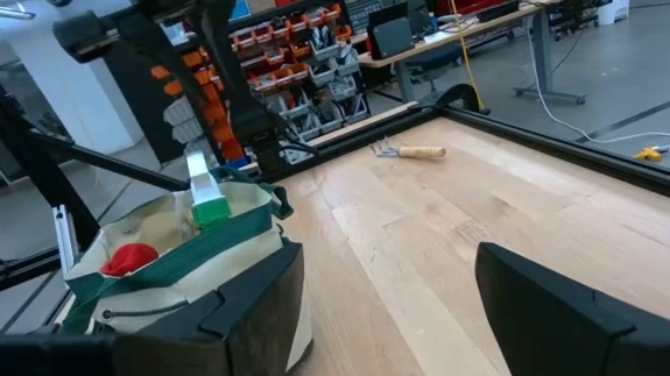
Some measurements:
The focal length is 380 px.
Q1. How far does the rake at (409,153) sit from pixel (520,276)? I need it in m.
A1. 0.57

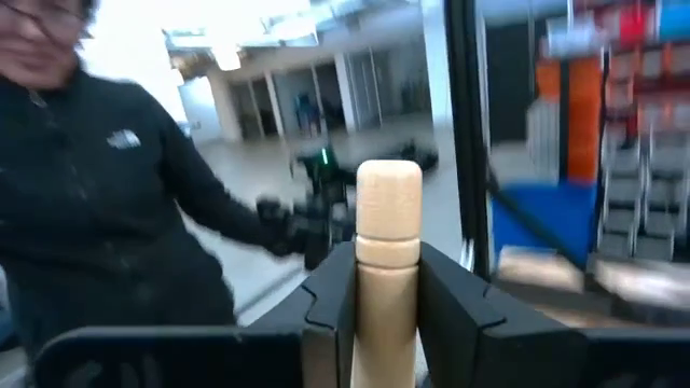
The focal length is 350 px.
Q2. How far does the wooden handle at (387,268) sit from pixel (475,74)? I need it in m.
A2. 0.50

